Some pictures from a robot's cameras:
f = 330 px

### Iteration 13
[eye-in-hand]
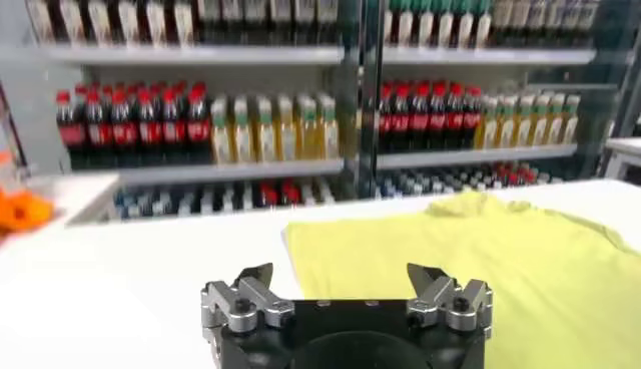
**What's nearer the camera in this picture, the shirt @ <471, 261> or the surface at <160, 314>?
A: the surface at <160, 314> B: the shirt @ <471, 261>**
A

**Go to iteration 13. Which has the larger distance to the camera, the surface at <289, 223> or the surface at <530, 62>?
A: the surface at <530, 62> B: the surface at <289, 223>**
A


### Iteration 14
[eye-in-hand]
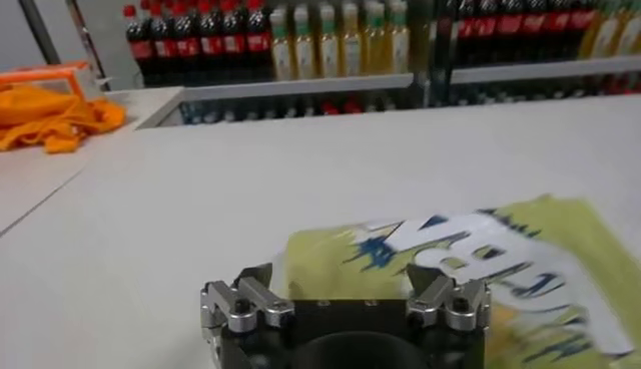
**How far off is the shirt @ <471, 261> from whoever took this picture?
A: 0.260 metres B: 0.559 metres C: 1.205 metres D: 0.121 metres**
A

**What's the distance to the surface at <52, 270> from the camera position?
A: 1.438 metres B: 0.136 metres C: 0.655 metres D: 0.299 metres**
D

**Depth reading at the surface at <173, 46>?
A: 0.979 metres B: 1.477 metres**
A

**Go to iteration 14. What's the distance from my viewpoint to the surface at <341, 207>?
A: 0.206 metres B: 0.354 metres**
B

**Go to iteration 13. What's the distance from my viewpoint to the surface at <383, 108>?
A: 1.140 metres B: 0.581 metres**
A


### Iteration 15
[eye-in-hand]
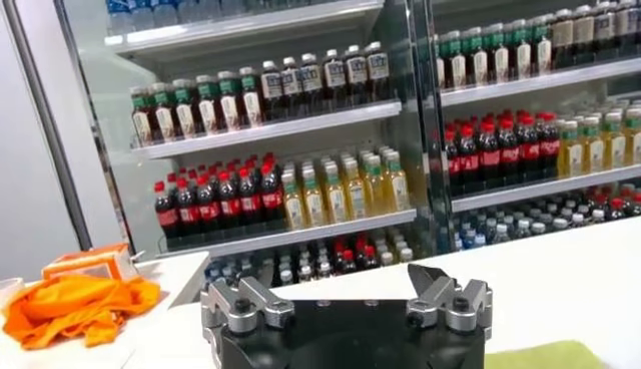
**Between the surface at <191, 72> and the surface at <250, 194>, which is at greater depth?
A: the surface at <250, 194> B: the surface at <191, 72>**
B

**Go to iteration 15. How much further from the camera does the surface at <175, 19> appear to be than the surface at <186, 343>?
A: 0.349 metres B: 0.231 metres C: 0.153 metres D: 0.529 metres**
D

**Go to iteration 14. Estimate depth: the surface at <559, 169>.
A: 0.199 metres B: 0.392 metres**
B

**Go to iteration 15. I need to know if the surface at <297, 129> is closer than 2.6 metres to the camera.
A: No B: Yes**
B

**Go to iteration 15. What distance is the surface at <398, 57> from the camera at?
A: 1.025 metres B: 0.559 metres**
A

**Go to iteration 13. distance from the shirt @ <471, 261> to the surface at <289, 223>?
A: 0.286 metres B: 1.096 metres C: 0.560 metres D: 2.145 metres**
A

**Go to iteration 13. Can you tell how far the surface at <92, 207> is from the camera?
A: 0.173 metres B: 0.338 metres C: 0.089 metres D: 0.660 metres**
D

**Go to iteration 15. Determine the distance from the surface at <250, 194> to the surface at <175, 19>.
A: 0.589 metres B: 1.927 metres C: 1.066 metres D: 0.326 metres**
A

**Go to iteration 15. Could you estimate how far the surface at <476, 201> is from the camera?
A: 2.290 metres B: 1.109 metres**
B

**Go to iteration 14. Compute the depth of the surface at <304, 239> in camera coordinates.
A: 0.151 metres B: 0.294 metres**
B

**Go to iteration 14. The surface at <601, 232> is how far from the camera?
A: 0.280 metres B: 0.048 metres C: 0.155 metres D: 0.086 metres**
A

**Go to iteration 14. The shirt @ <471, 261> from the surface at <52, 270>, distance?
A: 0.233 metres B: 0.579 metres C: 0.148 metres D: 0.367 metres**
D

